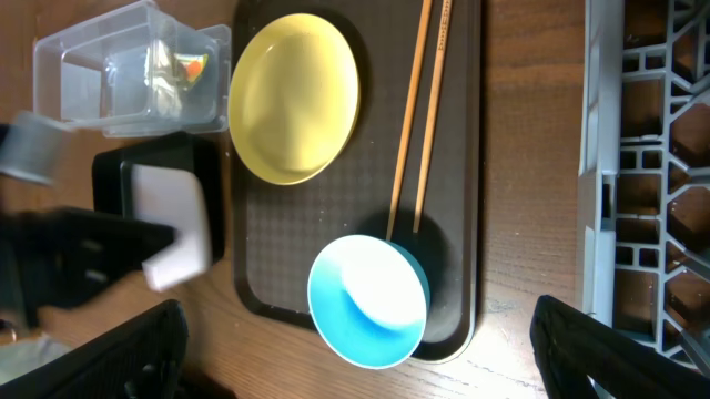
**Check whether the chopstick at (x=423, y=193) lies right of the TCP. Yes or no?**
yes

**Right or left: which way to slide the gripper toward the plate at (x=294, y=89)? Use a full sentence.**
To line up with the plate at (x=294, y=89), the gripper must shift left.

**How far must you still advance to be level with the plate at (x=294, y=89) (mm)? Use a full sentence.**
Along the tool axis, the plate at (x=294, y=89) sits beyond the tool tip by 347 mm.

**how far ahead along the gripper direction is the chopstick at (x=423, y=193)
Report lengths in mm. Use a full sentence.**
The remaining forward travel before the fingers are even with the chopstick at (x=423, y=193) is 233 mm.

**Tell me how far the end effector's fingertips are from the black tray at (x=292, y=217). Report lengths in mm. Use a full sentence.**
From the end effector fingertips to the black tray at (x=292, y=217) it is 328 mm.

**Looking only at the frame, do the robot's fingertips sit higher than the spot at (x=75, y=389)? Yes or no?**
Yes.

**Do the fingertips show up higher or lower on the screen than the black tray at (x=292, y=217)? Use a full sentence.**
The fingertips are lower in the camera image.

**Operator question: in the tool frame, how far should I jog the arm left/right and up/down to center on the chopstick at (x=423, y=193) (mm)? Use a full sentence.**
To center the chopstick at (x=423, y=193) on the tool axis, the gripper moves 64 mm to the right and 63 mm down.

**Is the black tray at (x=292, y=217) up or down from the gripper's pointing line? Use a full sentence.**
In the gripper frame, the vertical direction toward the black tray at (x=292, y=217) is down.

